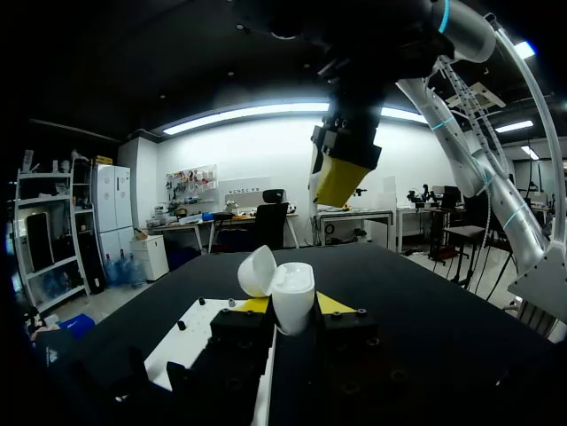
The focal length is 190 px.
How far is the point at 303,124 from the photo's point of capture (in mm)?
2980

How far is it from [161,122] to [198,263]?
11.487 feet

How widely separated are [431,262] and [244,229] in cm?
268.3

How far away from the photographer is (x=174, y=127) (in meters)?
2.43

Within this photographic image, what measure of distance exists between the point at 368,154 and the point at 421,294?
31.4 cm

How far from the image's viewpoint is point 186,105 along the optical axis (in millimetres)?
2437

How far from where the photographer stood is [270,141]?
9.841ft

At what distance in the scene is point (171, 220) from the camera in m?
2.65

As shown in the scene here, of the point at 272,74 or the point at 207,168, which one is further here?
the point at 207,168

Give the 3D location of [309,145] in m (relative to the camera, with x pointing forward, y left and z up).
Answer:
(3.007, -0.225, 1.324)

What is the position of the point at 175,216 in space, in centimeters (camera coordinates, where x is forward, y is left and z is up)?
(286.4, 216.9, 13.3)

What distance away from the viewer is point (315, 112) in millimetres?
2965

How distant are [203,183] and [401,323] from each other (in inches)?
135.33

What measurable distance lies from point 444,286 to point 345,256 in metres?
0.32

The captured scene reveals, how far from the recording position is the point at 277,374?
6.00 inches

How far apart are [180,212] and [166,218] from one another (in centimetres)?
36.1

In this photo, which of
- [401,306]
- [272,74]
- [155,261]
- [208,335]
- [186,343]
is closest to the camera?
[186,343]

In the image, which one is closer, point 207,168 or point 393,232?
point 393,232

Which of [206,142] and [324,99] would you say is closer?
[324,99]

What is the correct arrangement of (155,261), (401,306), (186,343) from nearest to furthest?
(186,343) < (401,306) < (155,261)

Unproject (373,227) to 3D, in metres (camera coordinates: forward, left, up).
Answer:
(3.055, -1.333, -0.072)

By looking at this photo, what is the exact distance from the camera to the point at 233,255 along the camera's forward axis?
0.65 m

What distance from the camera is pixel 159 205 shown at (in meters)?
2.98
